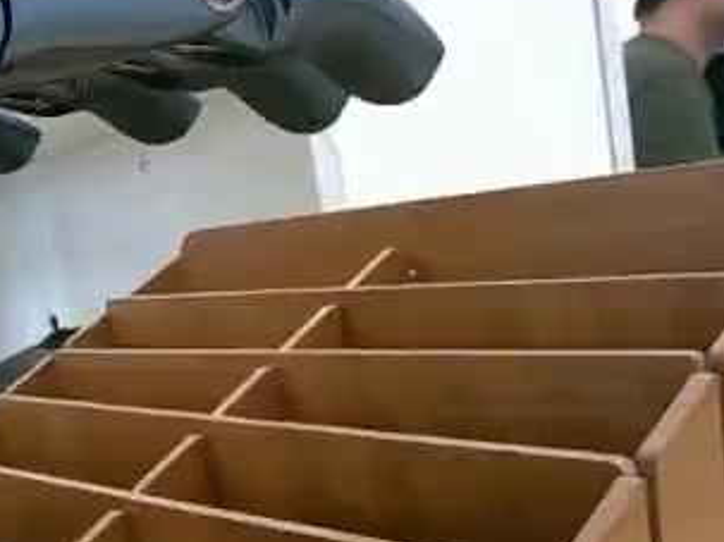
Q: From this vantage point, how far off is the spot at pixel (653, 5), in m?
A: Looks like 1.704 m.
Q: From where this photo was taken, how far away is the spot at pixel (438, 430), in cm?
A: 20.3 cm.
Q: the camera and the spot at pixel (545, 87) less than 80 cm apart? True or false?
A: true
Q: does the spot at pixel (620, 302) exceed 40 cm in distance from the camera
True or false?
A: false
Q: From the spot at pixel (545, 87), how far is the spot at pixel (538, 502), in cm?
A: approx 37.2 cm
